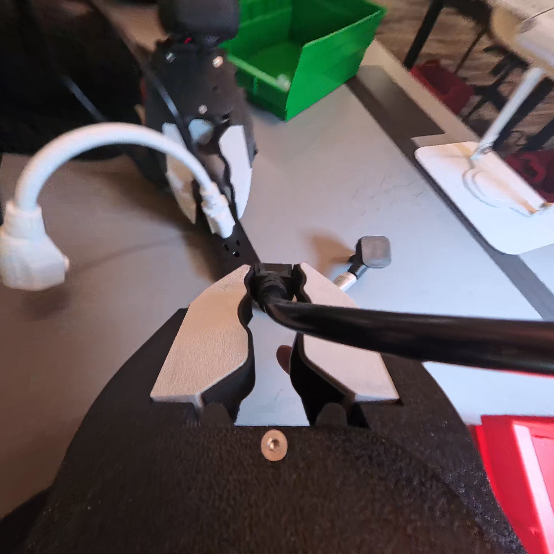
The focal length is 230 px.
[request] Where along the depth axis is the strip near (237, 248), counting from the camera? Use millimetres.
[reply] Depth: 238 millimetres.
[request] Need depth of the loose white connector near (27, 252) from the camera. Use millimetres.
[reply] It's about 144 millimetres away.
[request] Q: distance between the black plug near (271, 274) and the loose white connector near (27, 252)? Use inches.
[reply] About 6.1 inches apart.
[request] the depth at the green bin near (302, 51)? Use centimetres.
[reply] Looks like 30.2 centimetres.
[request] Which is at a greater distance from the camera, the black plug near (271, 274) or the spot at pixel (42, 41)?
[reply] The spot at pixel (42, 41) is deeper.
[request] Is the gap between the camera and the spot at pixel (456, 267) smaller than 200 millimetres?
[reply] no
